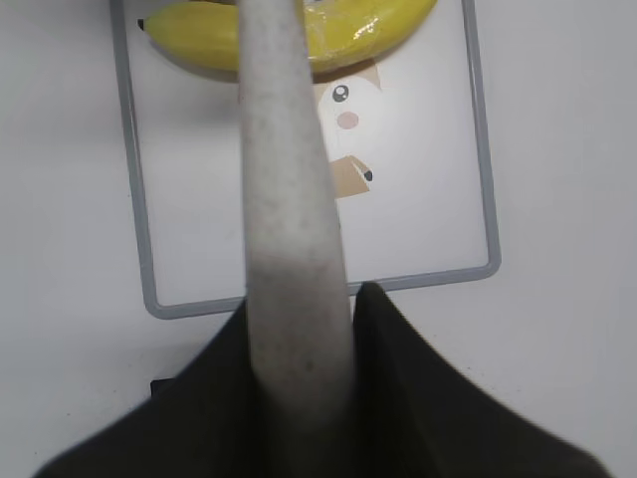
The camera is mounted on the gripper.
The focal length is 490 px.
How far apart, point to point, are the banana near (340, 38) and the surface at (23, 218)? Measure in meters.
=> Roughly 0.220m.
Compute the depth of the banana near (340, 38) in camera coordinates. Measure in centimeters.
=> 27.7cm from the camera.
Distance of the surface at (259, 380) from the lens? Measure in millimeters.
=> 92mm or so.
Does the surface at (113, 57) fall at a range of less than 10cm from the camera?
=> No.
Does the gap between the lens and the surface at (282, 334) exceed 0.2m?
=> No.
